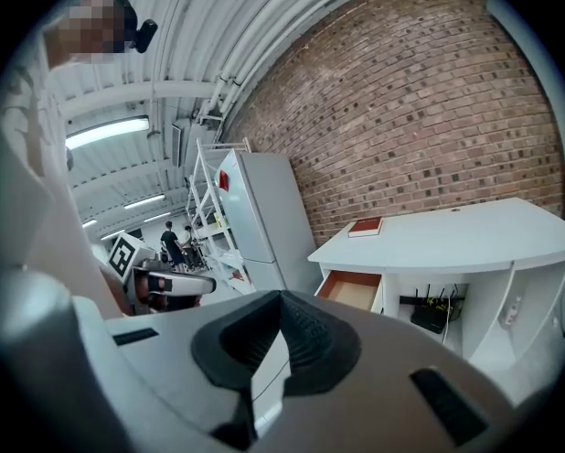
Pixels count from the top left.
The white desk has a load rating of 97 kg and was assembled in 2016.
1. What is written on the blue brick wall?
The brick wall is reddish-brown rather than blue, and no writing is visible on it.
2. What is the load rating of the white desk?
97 kg
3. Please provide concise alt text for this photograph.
A fisheye view from a gripper shows a white desk beside a brick wall in an industrial-style room.
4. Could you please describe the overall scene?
The photograph shows a wide, distorted view of an industrial-style interior with a brick wall and a pale ceiling carrying pipes and strip lights. A white desk with an open drawer stands on the right, near a tall pale cabinet and white shelving. People are visible in the background, and a person with a blurred face is close to the camera on the left.
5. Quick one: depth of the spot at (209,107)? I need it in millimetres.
1283 millimetres
